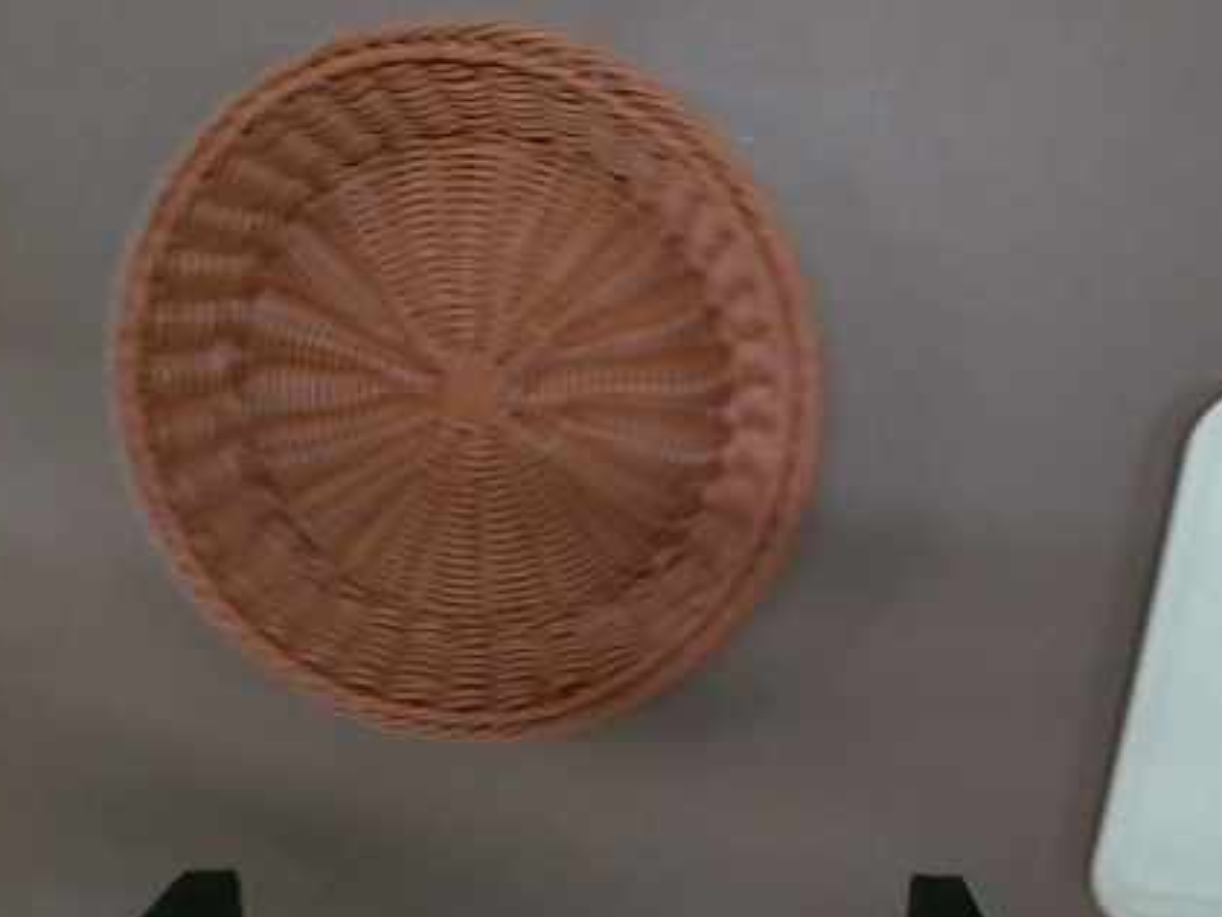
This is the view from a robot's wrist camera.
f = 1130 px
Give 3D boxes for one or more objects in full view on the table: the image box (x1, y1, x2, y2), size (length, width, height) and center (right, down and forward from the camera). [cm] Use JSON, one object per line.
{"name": "brown wicker basket", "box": [113, 20, 820, 739], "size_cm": [28.2, 27.9, 6.0], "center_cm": [-5.9, -2.6, 48.9]}

